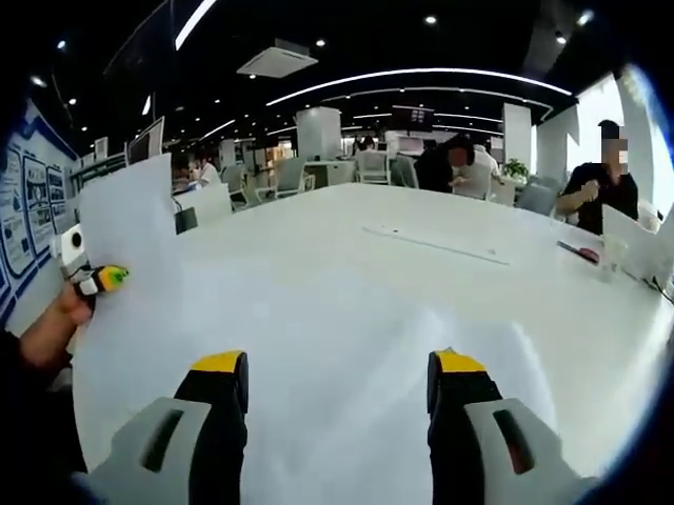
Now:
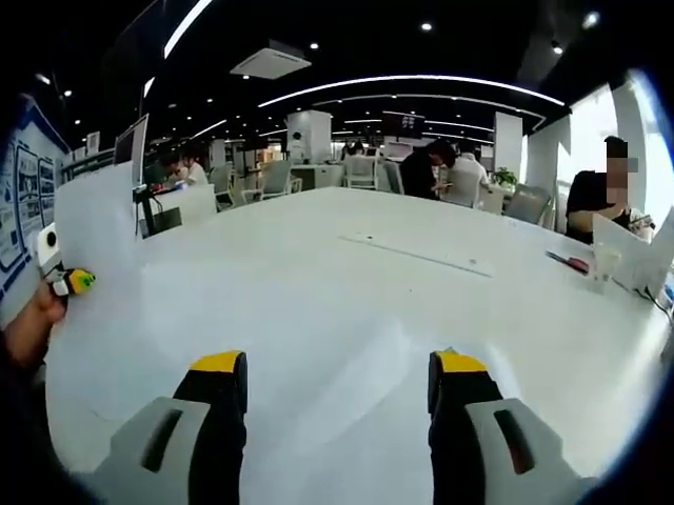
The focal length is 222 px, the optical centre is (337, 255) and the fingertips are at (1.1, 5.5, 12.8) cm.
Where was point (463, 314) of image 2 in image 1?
[486, 299]
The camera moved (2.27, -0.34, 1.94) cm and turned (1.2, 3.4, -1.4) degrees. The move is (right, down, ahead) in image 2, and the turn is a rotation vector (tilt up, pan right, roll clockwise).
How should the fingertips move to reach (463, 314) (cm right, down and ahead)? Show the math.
In image 1: (486, 299)
Lens distortion: too large to triangulate
Depth by eye ~ 21.6 cm
Right of the camera ~ 14.3 cm
Down from the camera ~ 6.7 cm
From the fingertips = (right, down, depth) - fingertips = (14.3, 6.7, 21.6) - (1.1, 5.5, 12.8) = (13.2, 1.2, 8.8) cm
Between the fingers? no
